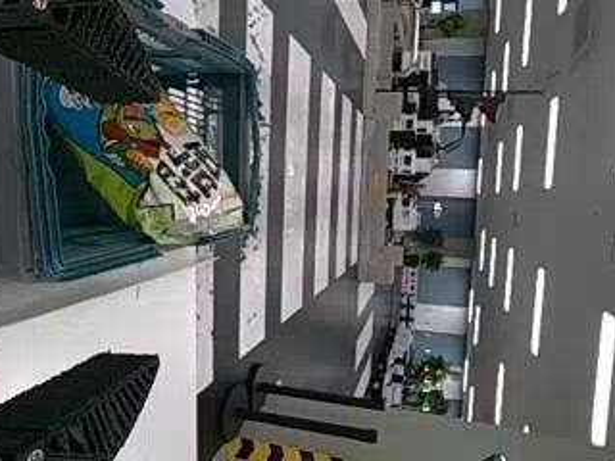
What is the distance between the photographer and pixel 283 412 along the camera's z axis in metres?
3.09

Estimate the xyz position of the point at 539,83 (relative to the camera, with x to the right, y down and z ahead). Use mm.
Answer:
(3824, -2432, 6738)

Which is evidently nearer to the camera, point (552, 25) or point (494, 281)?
point (552, 25)

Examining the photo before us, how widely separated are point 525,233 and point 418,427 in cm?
541.8

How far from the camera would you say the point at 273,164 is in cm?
299.6

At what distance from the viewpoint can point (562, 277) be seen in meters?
4.97

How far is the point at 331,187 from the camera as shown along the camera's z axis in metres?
4.65

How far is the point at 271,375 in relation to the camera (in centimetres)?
317.0

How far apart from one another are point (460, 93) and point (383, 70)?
1420mm

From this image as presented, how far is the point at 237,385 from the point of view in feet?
8.43

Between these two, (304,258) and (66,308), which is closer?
(66,308)

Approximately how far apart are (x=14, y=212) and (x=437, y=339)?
50.763ft

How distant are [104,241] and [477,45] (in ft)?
51.42

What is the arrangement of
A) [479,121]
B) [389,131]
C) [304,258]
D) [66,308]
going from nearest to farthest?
1. [66,308]
2. [304,258]
3. [389,131]
4. [479,121]

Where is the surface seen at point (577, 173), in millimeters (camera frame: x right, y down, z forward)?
(3086, -648, 4658)

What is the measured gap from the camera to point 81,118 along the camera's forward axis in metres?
0.36

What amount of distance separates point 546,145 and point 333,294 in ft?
12.96

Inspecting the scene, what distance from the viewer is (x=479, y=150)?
14094 millimetres

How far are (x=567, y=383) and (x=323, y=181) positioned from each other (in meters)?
3.51

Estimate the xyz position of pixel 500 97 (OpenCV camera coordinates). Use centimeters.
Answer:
(275.3, -190.7, 584.3)

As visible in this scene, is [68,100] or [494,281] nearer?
[68,100]

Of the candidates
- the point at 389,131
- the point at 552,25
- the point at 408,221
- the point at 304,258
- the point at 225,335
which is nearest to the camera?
the point at 225,335

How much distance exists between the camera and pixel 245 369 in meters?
2.74
